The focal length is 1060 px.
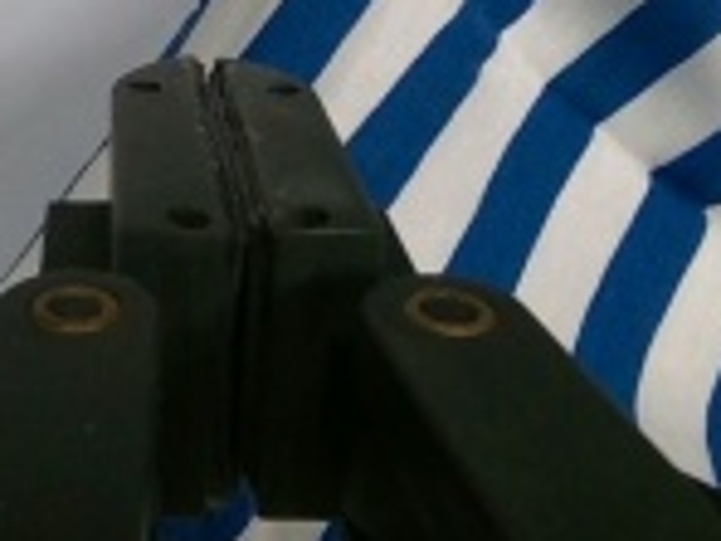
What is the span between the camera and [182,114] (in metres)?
0.101

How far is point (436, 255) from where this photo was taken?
5.80 inches

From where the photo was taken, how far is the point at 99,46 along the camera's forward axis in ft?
0.473

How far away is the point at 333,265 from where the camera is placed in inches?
3.31

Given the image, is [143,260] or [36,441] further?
[143,260]

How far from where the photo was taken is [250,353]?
0.090 m

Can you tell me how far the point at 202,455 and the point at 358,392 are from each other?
0.046 ft

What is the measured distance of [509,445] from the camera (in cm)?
6.8

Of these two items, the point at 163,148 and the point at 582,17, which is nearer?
the point at 163,148

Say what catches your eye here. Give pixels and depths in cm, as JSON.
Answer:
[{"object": "striped cloth", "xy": [713, 26], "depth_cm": 16.7}]

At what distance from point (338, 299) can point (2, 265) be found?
6.6 centimetres

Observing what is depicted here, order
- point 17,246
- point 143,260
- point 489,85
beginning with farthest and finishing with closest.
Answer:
1. point 489,85
2. point 17,246
3. point 143,260

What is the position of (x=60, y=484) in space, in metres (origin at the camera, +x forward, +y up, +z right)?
(0.059, -0.012, -0.017)

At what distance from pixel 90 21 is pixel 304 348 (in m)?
0.079

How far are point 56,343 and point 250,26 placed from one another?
7.4cm

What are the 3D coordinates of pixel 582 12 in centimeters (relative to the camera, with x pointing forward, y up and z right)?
(16.7, 3.9, 3.3)

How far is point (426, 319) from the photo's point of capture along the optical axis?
0.260ft

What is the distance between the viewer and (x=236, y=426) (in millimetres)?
92
